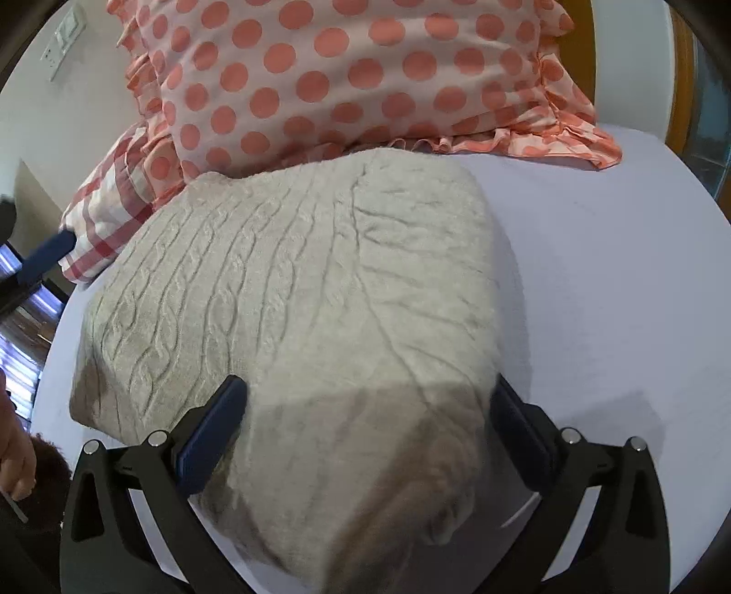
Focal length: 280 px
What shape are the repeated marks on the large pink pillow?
The repeated marks on the large pink pillow are round.
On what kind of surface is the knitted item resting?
A smooth, pale lavender sheet
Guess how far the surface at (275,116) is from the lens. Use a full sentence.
Measured from the camera, the surface at (275,116) is 0.197 m away.
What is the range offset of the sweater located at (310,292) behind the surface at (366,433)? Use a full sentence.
Subtracting the depth of the surface at (366,433) from that of the sweater located at (310,292) gives 0.037 m.
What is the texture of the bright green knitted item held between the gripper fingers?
The knitted item is not bright green but a pale greyish beige, and it has a cable-knit texture.
